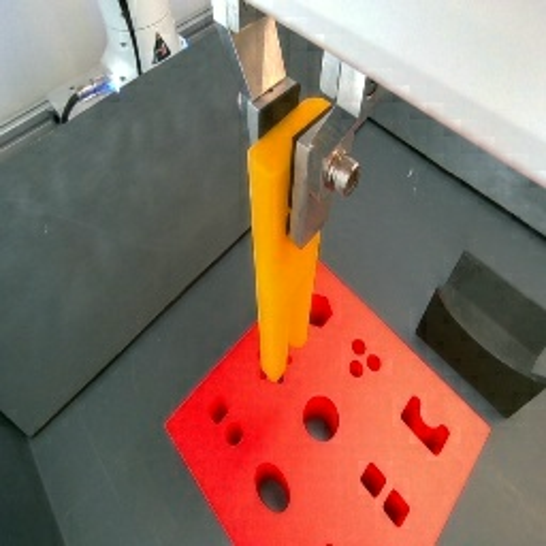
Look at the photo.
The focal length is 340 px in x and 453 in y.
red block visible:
Y
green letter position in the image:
Can't see any green letter
